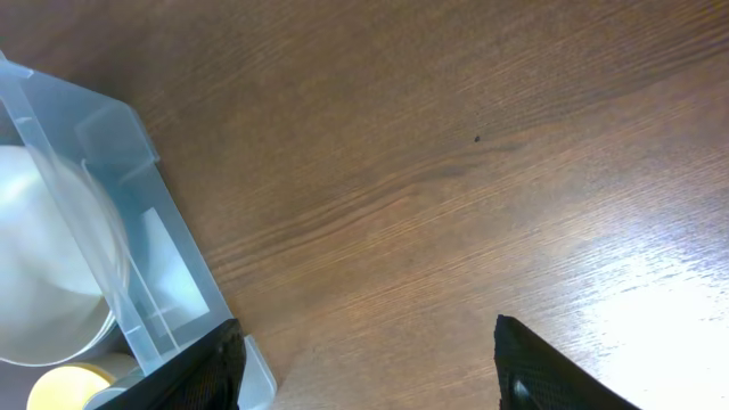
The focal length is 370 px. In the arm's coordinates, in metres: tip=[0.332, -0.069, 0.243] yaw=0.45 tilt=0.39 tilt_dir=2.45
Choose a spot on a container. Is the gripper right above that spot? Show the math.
Container: at (72, 124)
Spot straight below the gripper: (408, 222)
Offset right in the image ≈ -0.267 m
Offset up in the image ≈ 0.084 m
Image right, in the arm's axes = (cos(yaw), sin(yaw)) = (cos(0.45), sin(0.45)) = (0.900, 0.435)
Image up, in the arm's axes = (-sin(yaw), cos(yaw)) = (-0.435, 0.900)
Move = offset right × image right + offset up × image up = -0.267 × (0.900, 0.435) + 0.084 × (-0.435, 0.900) = (-0.277, -0.041) m
New position = tip + move = (0.332, -0.069) + (-0.277, -0.041) = (0.055, -0.110) m
Length of the move = √((-0.277)² + (-0.041)²) = 0.280 m
Lined up (within 0.02 m)? 0.280 ≥ 0.02, so no
